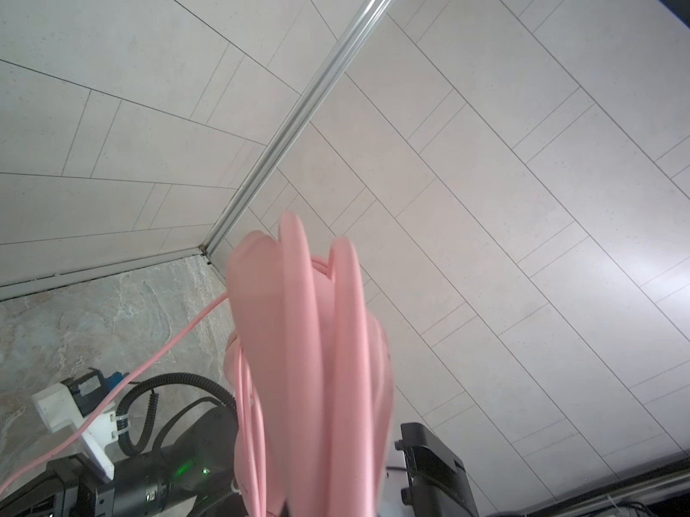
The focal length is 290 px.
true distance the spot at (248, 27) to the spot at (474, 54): 0.413 m
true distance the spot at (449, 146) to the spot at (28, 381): 0.796 m
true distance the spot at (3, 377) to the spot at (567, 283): 0.940 m
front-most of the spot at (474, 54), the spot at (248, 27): the spot at (248, 27)
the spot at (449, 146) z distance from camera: 0.625 m
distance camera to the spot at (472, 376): 0.692 m
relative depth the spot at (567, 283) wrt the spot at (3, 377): 0.264 m
